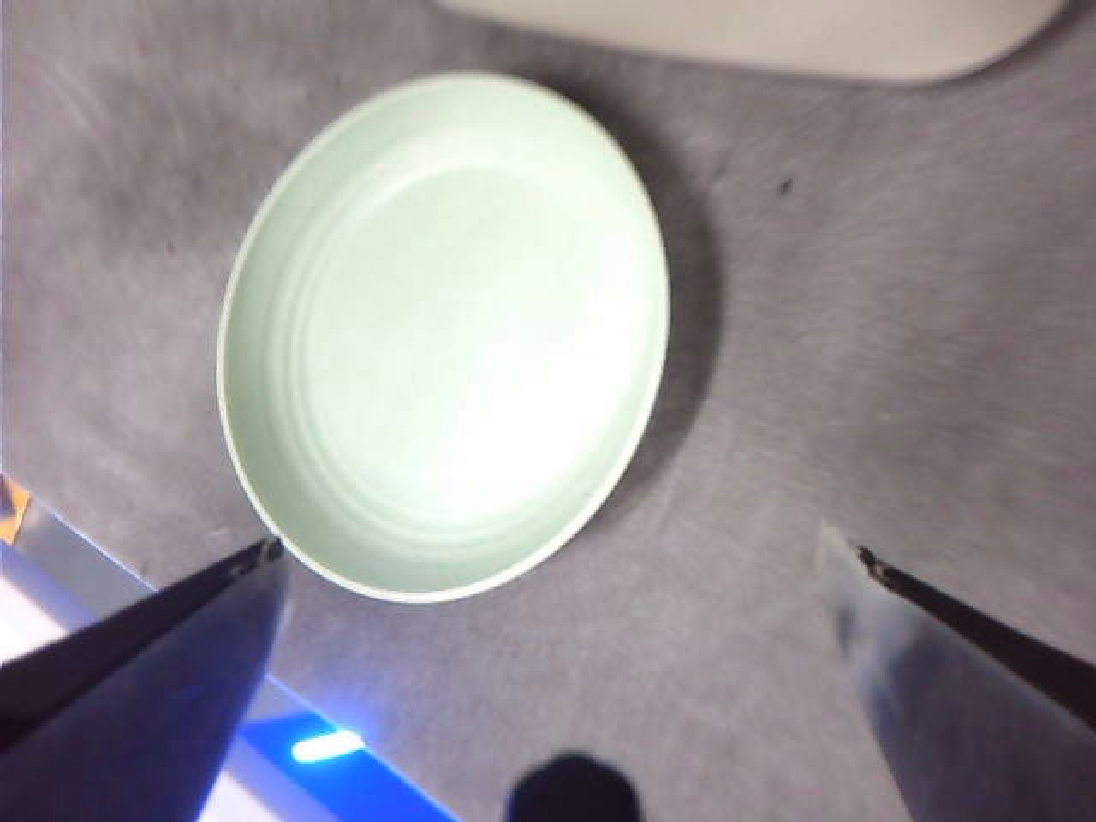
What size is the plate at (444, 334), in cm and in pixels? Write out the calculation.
Actual size ≈ 19.9 cm
Opposite edges: (442, 76), (442, 600)
Size in pixels = 600 - 76 = 524 px
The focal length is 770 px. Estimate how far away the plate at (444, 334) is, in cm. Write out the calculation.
Distance from the camera = focal length · actual size / size in pixels = 770 · 19.9 / 524 = 29.2 cm
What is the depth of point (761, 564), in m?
0.25
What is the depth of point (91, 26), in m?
0.45
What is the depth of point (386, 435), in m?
0.32
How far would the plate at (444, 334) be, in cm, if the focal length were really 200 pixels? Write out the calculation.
Distance from the camera = focal length · actual size / size in pixels = 200 · 19.9 / 524 = 7.6 cm
